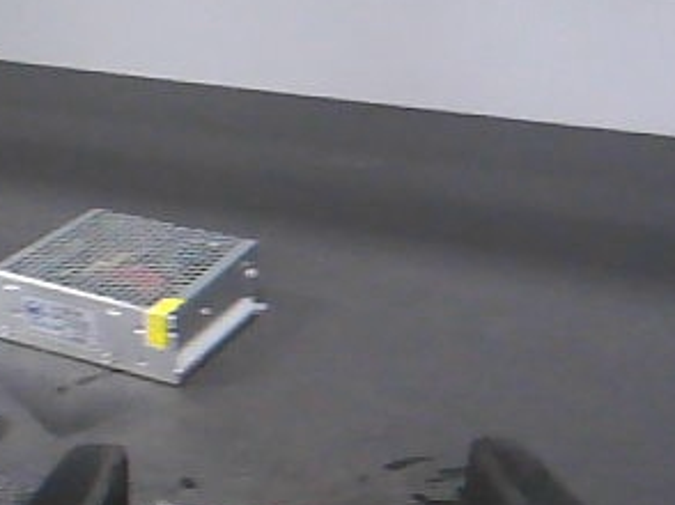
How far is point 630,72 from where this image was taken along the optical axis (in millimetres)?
948

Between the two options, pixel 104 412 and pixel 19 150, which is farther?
pixel 19 150

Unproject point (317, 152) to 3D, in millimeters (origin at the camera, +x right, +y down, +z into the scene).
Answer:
(-16, -79, 897)

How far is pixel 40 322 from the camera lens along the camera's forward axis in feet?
1.91

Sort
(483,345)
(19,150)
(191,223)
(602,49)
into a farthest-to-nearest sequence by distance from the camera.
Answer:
(602,49), (19,150), (191,223), (483,345)

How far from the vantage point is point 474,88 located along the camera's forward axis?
0.99 metres

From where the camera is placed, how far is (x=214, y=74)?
1070mm

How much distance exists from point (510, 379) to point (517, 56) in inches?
18.19

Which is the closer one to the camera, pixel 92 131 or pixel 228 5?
pixel 92 131

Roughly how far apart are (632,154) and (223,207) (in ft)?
1.12

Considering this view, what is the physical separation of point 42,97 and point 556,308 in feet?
1.85

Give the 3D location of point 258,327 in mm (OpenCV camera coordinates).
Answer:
(-44, 41, 620)

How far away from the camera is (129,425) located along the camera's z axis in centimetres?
52.6

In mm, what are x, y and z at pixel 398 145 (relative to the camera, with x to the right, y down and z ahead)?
(49, -86, 913)

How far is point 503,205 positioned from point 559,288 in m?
0.13

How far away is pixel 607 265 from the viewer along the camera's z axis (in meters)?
0.71

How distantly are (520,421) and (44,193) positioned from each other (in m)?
0.41

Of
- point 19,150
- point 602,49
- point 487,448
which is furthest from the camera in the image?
point 602,49

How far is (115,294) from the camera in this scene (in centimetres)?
56.6

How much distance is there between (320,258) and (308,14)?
37.6 centimetres

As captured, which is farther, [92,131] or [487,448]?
[92,131]

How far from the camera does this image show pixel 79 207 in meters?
0.77

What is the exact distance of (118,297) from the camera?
56.4 centimetres
